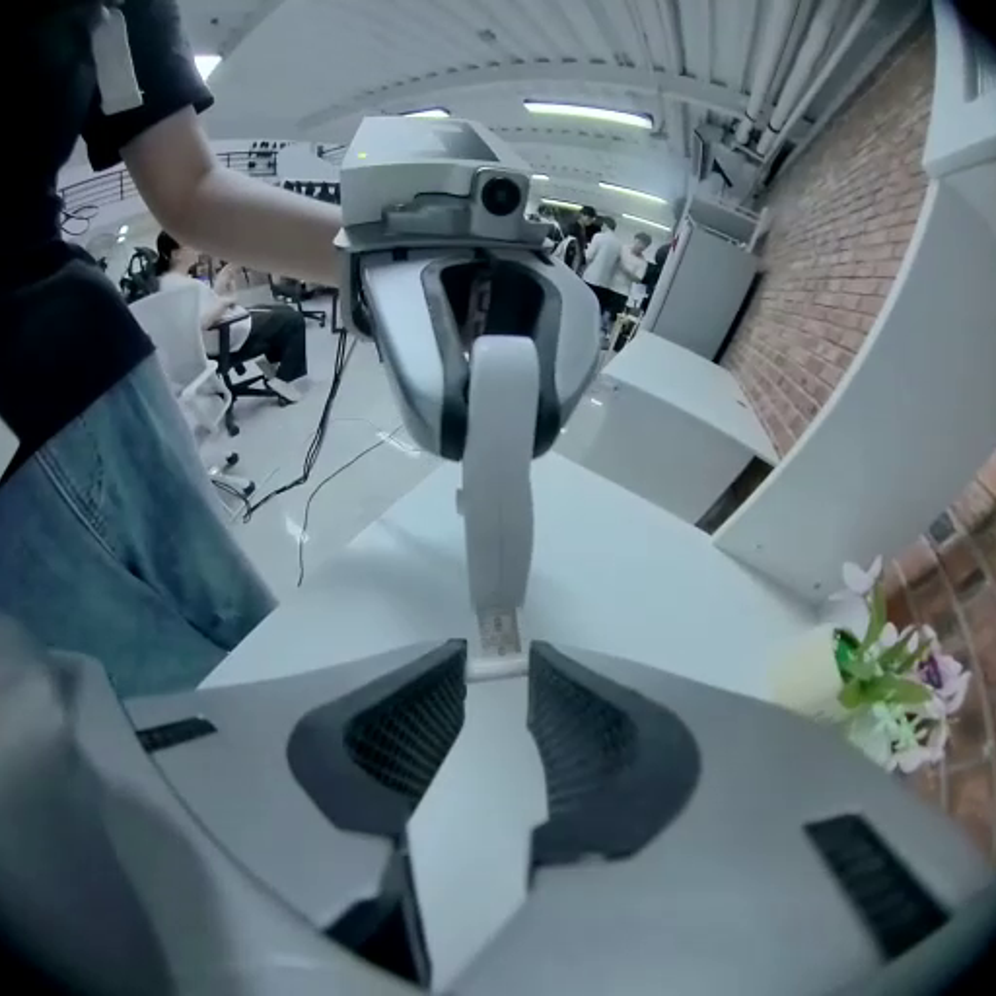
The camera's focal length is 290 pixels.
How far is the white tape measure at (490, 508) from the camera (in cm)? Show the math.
Real size ~ 2.0 cm
Endpoints: (457, 507), (531, 510)
Size in the image = sqrt((531 - 457)**2 + (510 - 507)**2) = 74 px
Depth = focal length * real size / size in the image = 290 * 2.0 / 74 = 7.8 cm
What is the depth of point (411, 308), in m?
0.09
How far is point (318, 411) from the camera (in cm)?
163.4
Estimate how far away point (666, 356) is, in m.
1.16
